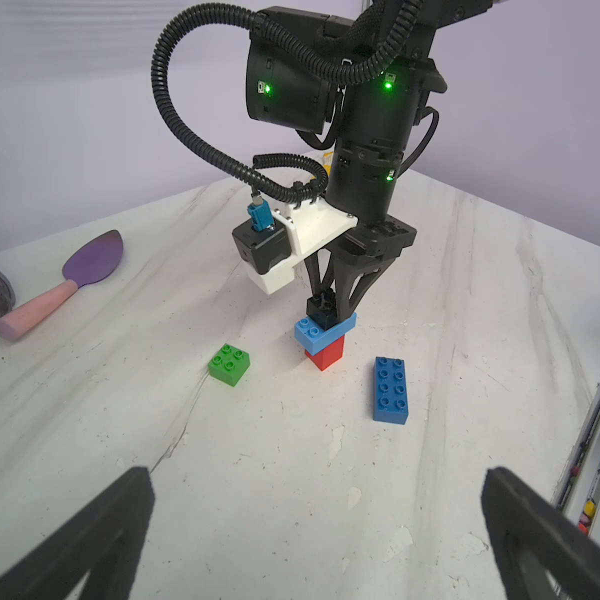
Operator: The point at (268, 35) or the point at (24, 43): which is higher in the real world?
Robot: The point at (268, 35).
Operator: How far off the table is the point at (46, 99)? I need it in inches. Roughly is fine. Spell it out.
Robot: Seven inches.
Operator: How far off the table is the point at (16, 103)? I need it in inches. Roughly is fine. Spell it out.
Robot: Seven inches.
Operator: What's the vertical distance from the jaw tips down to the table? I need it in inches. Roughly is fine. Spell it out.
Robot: Nine inches.
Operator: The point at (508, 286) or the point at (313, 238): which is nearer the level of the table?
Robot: The point at (508, 286).
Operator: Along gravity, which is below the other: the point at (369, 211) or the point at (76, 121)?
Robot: The point at (76, 121).
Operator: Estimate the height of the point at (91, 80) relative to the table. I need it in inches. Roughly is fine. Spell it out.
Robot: Seven inches.
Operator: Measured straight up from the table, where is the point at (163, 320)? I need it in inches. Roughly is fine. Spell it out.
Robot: Zero inches.
